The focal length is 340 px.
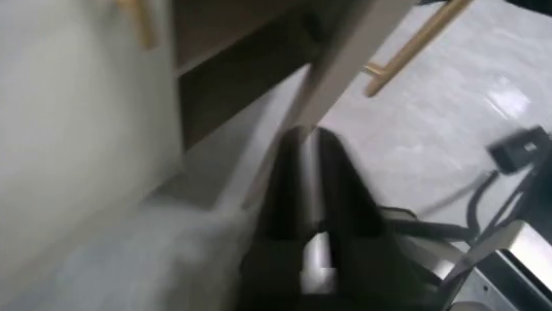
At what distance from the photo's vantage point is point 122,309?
66.1 cm

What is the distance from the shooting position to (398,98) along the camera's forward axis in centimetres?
96.7

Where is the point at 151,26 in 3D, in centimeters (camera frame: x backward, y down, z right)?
(-22.8, -8.8, -8.4)

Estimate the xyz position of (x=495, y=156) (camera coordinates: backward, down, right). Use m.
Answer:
(-0.985, 0.002, 0.662)

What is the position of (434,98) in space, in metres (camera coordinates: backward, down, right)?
(-0.996, -0.173, 0.478)

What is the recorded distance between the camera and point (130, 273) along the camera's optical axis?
682mm

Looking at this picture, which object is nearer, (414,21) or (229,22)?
(229,22)

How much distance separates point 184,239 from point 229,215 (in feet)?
0.351

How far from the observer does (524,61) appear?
1.151 meters

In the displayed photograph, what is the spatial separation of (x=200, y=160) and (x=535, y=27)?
4.376 ft

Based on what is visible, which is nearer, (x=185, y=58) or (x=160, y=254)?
(x=185, y=58)

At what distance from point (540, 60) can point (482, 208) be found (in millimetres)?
675

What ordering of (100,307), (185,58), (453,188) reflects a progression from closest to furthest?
1. (185,58)
2. (100,307)
3. (453,188)

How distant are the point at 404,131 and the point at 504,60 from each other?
0.530m

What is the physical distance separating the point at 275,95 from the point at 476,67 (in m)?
0.698

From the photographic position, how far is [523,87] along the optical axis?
1.106 m

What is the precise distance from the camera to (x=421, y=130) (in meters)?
0.954

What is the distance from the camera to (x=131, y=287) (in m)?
0.676

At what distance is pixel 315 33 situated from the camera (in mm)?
721

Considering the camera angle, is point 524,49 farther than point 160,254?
Yes

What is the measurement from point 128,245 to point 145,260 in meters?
0.047

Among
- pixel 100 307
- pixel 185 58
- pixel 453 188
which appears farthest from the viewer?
pixel 453 188

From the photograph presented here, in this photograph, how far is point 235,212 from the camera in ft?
2.530
